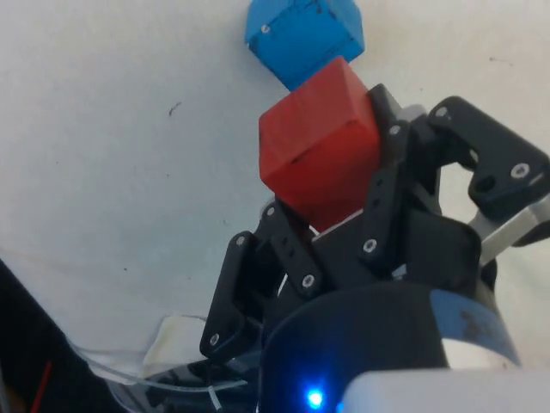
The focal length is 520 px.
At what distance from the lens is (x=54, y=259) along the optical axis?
1.739ft

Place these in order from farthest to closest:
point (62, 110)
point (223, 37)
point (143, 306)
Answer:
point (143, 306), point (62, 110), point (223, 37)

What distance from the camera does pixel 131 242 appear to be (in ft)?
1.664

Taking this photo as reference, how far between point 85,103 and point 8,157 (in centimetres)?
9.5

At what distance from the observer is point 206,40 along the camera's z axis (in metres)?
0.351

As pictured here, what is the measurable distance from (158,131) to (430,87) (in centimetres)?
20.5

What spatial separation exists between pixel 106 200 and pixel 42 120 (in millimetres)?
90

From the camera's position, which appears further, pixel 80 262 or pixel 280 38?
pixel 80 262

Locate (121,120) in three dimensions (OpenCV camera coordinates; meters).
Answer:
(-0.119, -0.073, 0.402)

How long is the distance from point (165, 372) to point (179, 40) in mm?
469

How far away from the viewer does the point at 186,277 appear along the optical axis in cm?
54.5

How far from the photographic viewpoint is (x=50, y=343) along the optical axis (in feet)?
3.062

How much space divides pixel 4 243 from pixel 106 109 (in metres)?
0.209

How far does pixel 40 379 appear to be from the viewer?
0.930m

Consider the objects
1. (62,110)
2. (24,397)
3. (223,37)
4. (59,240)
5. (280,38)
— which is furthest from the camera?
(24,397)

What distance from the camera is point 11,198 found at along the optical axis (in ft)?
1.537

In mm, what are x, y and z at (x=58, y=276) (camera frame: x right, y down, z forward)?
(-228, 64, 550)

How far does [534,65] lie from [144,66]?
26.5 centimetres

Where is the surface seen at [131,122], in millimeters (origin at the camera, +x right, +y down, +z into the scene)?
(-111, -71, 403)

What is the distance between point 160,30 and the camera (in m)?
0.348

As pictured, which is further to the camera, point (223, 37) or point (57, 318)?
point (57, 318)

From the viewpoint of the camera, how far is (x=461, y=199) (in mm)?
446
